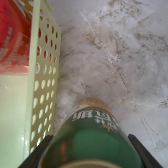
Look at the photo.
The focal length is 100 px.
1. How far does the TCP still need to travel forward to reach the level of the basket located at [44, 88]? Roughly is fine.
3 cm forward.
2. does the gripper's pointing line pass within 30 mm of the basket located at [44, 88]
no
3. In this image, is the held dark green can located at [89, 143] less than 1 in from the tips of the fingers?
no
